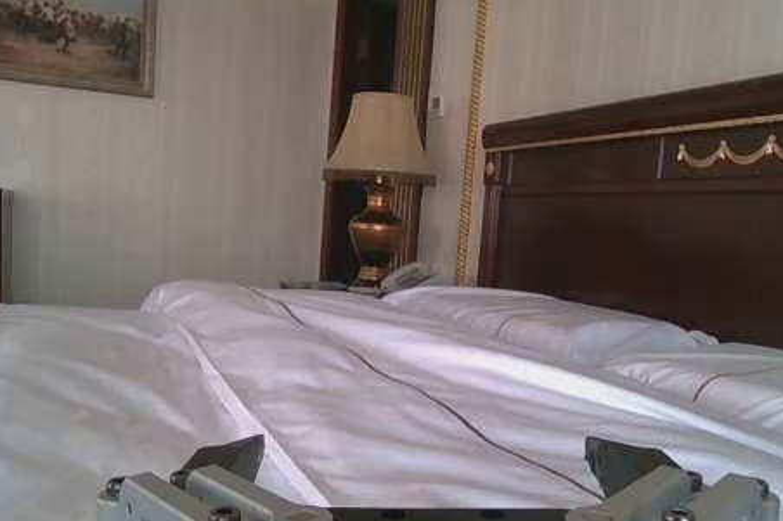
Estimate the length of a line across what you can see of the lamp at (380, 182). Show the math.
Physical span ≈ 59.3 cm
Endpoints: (357, 94), (398, 248)
Apparent span = √((398 - 357)² + (248 - 94)²) = 159 px
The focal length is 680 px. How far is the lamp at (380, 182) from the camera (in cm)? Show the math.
Depth = focal length · physical span / apparent span = 680 · 59.3 / 159 = 253.6 cm
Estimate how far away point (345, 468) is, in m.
0.581
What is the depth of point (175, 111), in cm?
342.0
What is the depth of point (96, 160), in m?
3.293
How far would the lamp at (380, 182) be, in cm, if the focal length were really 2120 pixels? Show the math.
Depth = focal length · physical span / apparent span = 2120 · 59.3 / 159 = 790.7 cm
